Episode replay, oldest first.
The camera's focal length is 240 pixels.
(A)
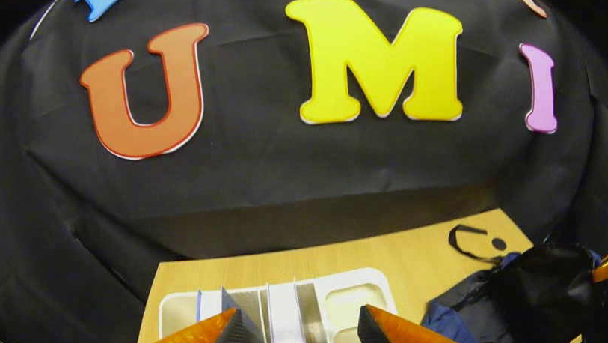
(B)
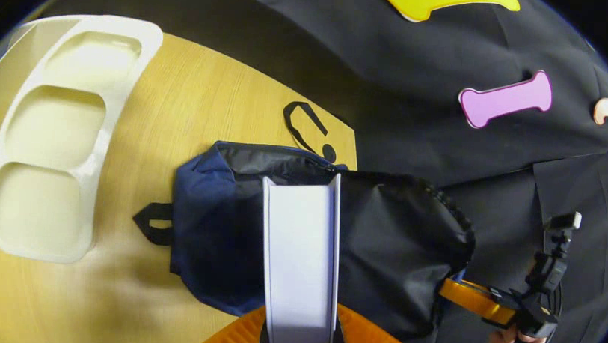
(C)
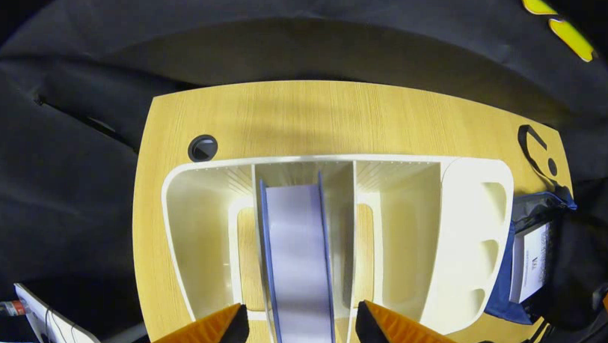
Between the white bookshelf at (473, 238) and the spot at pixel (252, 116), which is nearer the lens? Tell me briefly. The nearer one is the white bookshelf at (473, 238).
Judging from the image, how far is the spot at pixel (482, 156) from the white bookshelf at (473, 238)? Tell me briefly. They're about 32 cm apart.
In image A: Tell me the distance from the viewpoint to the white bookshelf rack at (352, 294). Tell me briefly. Somewhere near 29 cm.
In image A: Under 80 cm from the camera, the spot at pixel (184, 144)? yes
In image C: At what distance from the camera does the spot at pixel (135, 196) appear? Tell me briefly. Its depth is about 41 cm.
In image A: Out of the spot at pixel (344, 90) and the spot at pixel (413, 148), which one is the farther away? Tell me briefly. Probably the spot at pixel (413, 148).
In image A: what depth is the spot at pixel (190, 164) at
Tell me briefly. That's 45 cm.
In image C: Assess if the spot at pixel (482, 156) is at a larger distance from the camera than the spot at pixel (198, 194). yes
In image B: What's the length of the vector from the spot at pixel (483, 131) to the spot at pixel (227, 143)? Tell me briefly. Roughly 61 cm.
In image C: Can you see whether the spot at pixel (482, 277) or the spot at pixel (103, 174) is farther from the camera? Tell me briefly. The spot at pixel (103, 174) is further away.
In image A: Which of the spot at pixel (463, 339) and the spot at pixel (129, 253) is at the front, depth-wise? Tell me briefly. The spot at pixel (463, 339) sits closer.
